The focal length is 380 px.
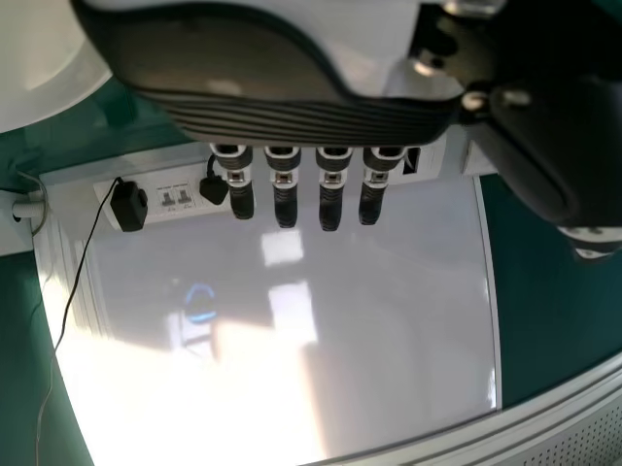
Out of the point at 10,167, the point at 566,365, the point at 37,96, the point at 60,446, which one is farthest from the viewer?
the point at 566,365

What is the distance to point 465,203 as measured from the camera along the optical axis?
0.58 meters

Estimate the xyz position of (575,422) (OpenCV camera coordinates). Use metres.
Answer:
(0.560, 0.441, 0.639)

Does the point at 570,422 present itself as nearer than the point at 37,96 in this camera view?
No

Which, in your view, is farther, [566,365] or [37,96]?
[566,365]

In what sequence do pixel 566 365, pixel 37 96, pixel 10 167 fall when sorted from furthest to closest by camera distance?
pixel 566 365 > pixel 10 167 > pixel 37 96

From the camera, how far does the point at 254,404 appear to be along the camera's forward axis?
52.0cm

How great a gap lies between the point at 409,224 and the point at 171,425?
1.570ft

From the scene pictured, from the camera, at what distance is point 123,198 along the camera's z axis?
39.9 cm

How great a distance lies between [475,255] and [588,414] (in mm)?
518

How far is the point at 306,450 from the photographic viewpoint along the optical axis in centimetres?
53.1

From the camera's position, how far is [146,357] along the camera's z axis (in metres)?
0.50

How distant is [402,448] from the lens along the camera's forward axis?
0.55 metres

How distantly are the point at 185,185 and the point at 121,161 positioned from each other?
0.281ft

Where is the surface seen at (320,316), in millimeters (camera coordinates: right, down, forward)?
(0, 137, 535)

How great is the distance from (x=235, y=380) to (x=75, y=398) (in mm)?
272

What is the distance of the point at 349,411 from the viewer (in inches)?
21.36

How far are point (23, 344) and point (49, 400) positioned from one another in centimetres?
10.2

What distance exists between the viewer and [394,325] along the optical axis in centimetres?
55.4

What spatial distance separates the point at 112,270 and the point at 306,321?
0.29 m

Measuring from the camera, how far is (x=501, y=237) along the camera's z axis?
23.27 inches

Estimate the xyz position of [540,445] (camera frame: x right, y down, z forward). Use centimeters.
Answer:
(45.8, 46.4, 61.8)
